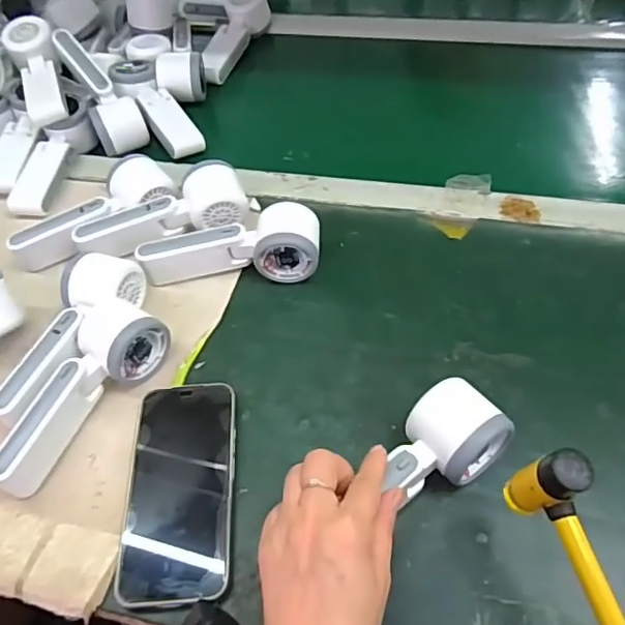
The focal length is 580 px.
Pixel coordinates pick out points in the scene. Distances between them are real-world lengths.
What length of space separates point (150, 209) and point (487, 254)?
0.324 meters

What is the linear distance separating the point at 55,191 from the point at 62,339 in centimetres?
24.4

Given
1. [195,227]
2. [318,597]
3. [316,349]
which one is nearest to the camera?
[318,597]

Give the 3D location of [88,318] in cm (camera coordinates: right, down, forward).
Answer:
(-18.8, 0.5, 48.6)

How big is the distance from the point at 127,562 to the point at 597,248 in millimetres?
467

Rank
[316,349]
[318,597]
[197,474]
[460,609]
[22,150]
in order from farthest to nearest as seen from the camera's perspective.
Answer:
[22,150] > [316,349] > [197,474] > [460,609] > [318,597]

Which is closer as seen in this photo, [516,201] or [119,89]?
[516,201]

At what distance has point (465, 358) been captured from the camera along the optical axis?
47.9cm

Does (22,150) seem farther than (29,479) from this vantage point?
Yes

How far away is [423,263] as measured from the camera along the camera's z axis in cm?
54.1

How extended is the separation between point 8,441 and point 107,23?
629 millimetres

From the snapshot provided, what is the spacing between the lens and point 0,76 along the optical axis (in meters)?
0.691

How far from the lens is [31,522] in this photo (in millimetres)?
429

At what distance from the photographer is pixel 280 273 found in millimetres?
538

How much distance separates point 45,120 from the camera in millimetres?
645

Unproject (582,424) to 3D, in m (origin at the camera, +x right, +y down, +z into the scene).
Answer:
(0.201, 0.084, 0.433)

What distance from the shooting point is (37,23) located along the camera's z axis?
27.67 inches

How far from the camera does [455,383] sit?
413 millimetres

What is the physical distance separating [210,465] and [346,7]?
2.672ft

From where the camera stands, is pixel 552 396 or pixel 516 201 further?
pixel 516 201

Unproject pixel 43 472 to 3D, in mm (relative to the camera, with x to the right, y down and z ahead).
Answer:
(-205, 122, 443)

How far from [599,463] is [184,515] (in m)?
0.300

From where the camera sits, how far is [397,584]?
0.378m
